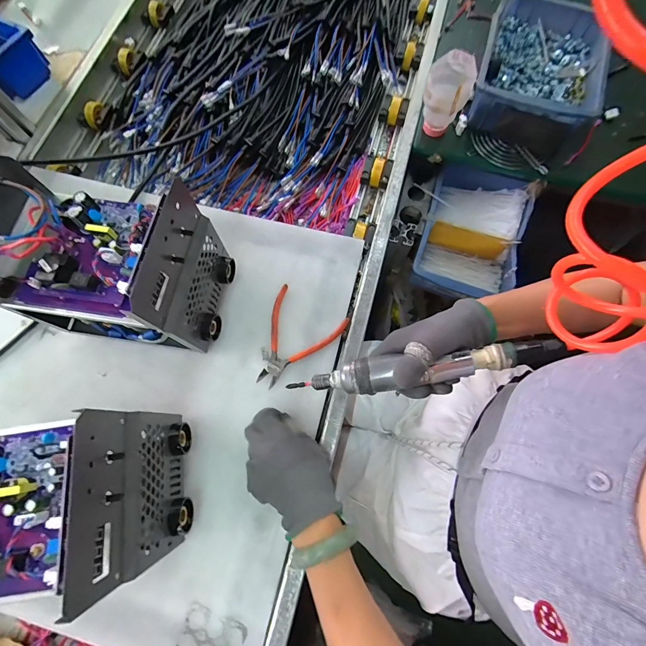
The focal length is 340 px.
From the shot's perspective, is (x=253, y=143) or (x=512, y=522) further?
(x=253, y=143)

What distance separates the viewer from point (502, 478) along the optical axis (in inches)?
9.96

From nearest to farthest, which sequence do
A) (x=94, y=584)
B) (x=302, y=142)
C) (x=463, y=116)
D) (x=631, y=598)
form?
(x=631, y=598)
(x=94, y=584)
(x=463, y=116)
(x=302, y=142)

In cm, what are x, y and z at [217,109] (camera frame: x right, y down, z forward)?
(-20.3, -41.0, 65.2)

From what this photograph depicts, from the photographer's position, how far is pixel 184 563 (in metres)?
0.405

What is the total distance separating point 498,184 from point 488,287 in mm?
188

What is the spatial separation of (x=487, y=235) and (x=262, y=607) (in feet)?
2.025

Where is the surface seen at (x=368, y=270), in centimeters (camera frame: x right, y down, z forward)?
(6.8, -7.9, 51.1)

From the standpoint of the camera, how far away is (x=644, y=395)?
0.215m

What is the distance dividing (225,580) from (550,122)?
2.542 feet

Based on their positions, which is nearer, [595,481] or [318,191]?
[595,481]

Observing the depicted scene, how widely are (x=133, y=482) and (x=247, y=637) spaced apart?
234 millimetres

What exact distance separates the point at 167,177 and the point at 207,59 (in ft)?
0.929

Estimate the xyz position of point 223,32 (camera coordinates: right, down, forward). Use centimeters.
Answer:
(-21.5, -62.6, 73.0)

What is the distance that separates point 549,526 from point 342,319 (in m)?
0.329

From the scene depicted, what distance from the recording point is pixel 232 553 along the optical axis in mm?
411

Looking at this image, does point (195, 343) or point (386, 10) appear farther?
point (386, 10)

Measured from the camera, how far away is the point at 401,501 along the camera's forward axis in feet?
1.458

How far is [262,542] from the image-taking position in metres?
0.416

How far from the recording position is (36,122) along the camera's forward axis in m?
0.608

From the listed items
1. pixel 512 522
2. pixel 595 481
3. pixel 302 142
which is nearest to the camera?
pixel 595 481

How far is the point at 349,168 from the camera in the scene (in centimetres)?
63.0

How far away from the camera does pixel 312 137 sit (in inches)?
25.11
